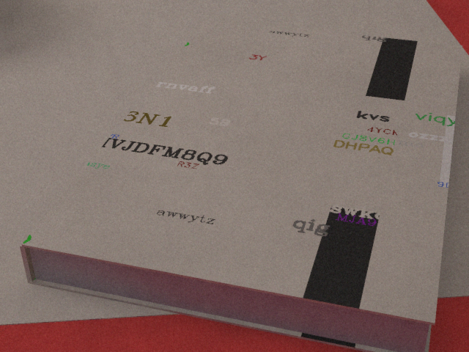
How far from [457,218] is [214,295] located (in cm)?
11.8

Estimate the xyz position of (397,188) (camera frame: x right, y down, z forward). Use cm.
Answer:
(6.6, 0.5, 30.5)

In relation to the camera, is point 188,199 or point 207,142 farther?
point 207,142

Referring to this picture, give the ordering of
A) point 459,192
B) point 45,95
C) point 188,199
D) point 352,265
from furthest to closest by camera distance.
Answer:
point 45,95, point 459,192, point 188,199, point 352,265

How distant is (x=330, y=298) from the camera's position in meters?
0.253

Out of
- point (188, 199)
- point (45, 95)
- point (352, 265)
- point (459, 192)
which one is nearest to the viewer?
point (352, 265)

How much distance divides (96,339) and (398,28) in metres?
0.311

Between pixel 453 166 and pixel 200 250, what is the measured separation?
0.143 m

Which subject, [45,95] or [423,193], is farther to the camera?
[45,95]

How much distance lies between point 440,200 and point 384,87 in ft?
0.318

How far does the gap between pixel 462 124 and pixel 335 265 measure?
15.5 centimetres

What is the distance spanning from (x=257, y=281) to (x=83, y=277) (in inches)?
2.71

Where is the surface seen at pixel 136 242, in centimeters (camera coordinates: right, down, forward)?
(-3.6, 2.5, 27.9)

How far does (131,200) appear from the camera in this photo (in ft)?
0.988

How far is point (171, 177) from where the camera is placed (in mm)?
314

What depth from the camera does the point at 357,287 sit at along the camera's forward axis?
0.257 m

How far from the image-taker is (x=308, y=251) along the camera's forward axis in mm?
274

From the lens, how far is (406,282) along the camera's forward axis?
25.9 cm

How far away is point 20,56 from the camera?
46.0 centimetres

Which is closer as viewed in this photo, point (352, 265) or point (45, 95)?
point (352, 265)

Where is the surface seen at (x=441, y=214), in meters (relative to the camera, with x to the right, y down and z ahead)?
(0.080, 0.015, 0.291)

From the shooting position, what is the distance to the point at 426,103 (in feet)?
1.193

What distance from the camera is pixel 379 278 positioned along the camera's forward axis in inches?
10.28
